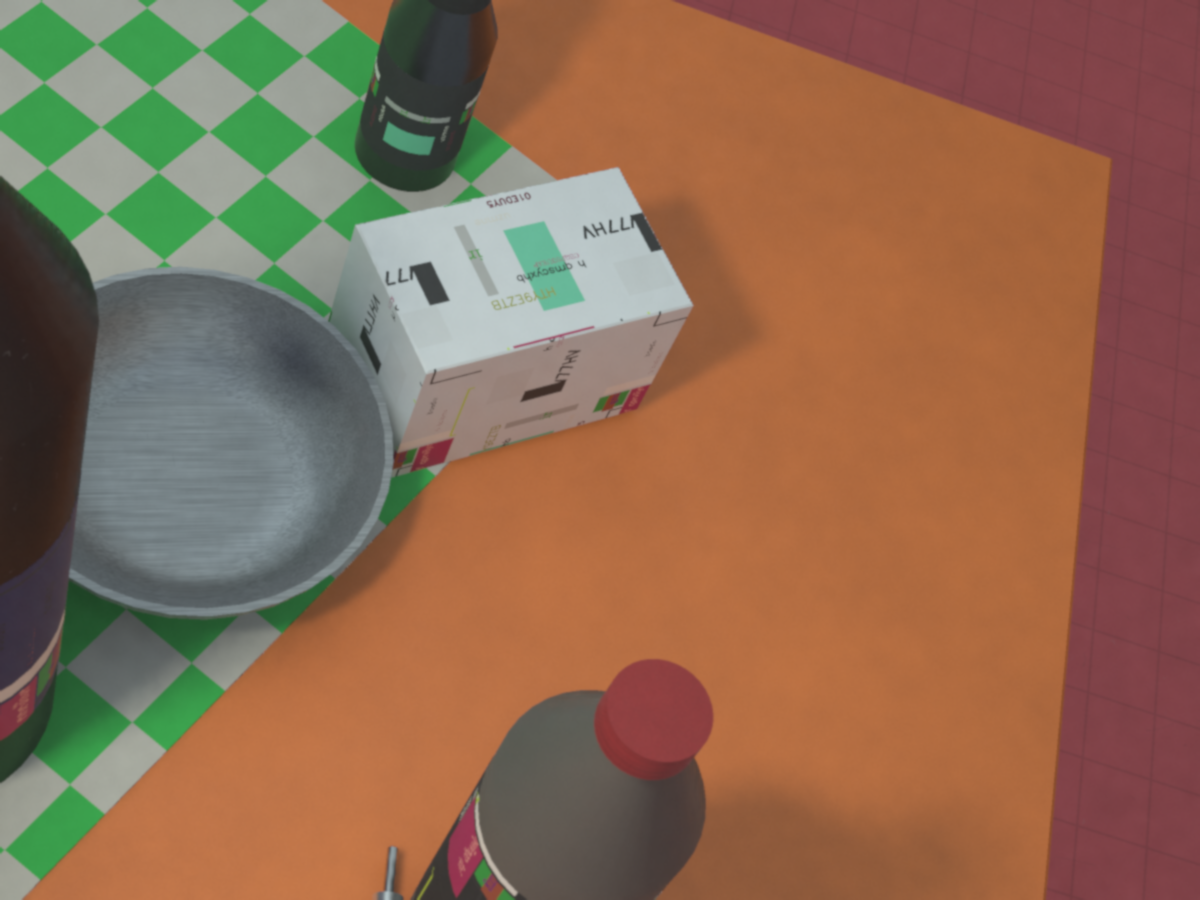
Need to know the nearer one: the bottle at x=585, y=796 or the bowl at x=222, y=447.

the bottle

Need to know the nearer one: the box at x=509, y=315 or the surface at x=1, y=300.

the surface at x=1, y=300

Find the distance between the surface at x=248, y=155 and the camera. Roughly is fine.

86 cm

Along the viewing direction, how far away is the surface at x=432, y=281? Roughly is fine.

76 cm

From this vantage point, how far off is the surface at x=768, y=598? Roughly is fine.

82 cm

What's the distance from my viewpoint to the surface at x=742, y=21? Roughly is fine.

192 cm

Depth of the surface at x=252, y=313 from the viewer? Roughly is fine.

79 cm

